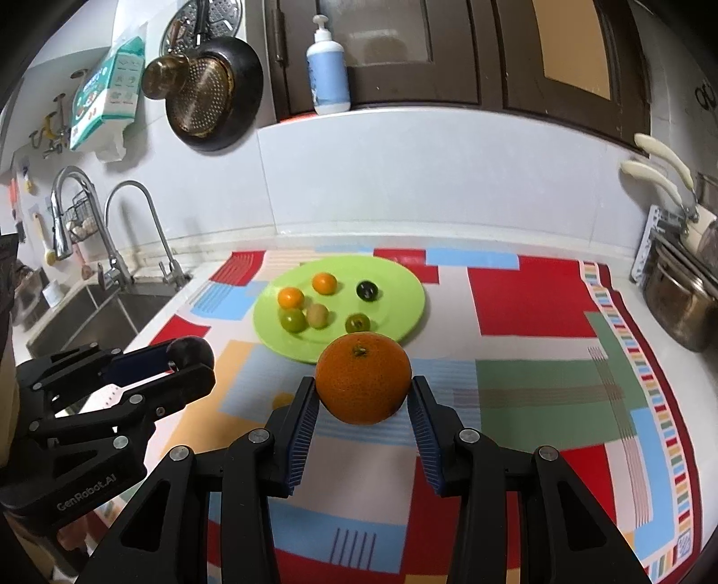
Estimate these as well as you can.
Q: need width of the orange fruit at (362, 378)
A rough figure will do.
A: The orange fruit at (362, 378): about 4cm.
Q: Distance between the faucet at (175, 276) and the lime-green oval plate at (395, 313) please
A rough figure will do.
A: Approximately 46cm.
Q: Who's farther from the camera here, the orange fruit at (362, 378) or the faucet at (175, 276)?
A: The more distant is the faucet.
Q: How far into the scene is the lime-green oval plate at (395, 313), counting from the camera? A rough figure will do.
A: Roughly 33cm from the viewpoint.
